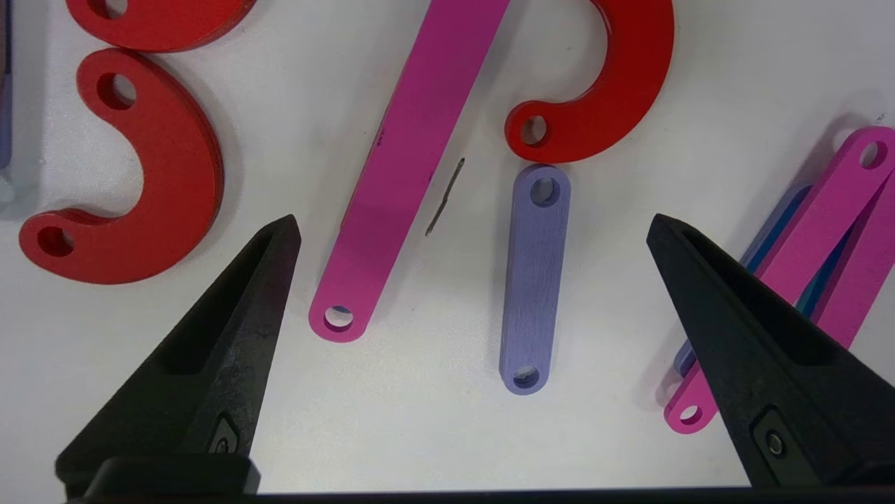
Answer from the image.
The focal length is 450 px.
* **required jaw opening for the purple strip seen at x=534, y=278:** 1.9 cm
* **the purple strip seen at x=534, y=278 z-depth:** 15.8 cm
